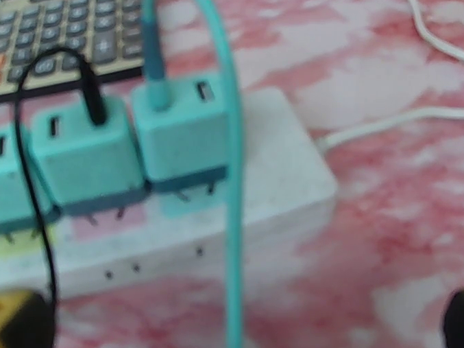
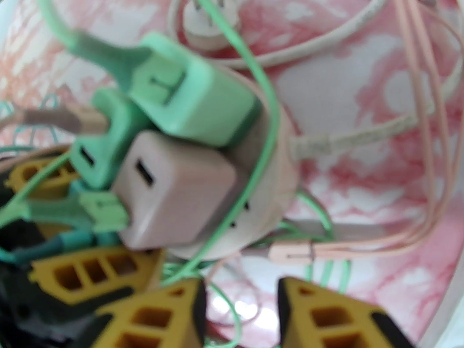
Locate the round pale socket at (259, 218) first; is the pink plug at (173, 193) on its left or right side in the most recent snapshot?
Left
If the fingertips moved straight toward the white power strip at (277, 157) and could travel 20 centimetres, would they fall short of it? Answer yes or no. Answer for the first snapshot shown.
No
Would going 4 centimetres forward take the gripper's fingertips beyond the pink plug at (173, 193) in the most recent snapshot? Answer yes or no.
Yes
